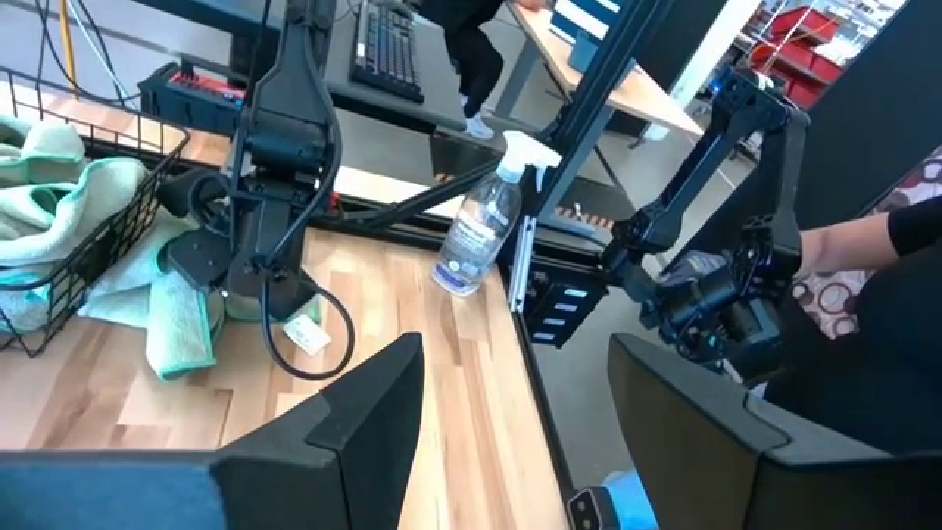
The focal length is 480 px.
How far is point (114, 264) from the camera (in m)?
0.52
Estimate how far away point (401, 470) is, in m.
0.09
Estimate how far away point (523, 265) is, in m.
0.78
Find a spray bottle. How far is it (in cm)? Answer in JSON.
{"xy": [486, 220], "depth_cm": 65.6}
